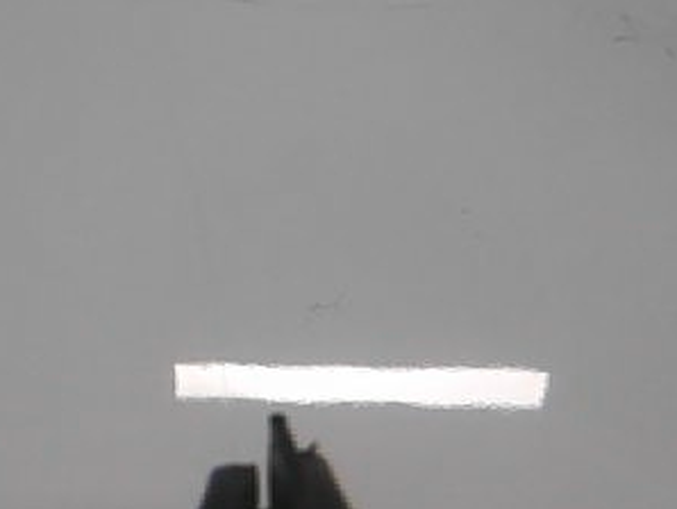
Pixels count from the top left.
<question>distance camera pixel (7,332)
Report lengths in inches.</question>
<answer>I'd say 13.1 inches.</answer>
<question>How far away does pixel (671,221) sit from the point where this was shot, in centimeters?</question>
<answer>It's roughly 35.2 centimeters from the lens.</answer>
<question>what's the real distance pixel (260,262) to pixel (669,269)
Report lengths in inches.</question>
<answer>4.9 inches or so.</answer>
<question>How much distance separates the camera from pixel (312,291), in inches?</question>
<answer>Depth: 13.4 inches.</answer>
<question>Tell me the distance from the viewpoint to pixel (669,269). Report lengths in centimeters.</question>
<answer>It's roughly 34.9 centimeters from the lens.</answer>
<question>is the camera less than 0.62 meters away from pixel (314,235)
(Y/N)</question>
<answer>Y</answer>
